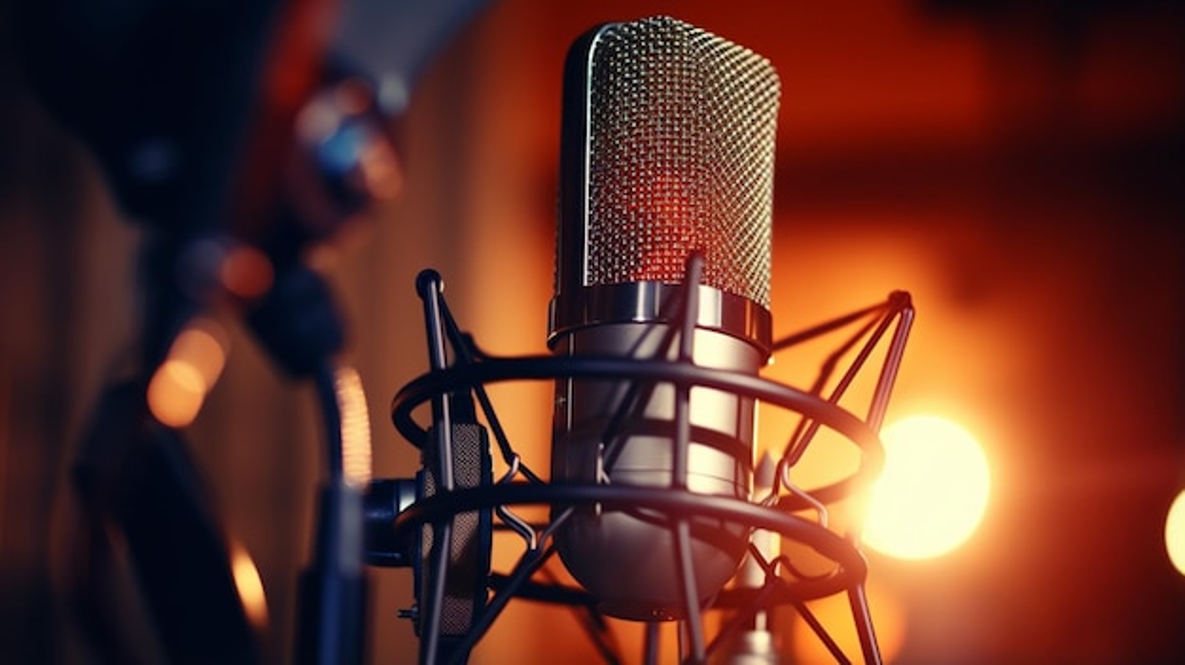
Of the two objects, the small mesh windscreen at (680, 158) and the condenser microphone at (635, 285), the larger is the condenser microphone.
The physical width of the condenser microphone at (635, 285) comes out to six centimetres.
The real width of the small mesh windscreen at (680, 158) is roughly five centimetres.
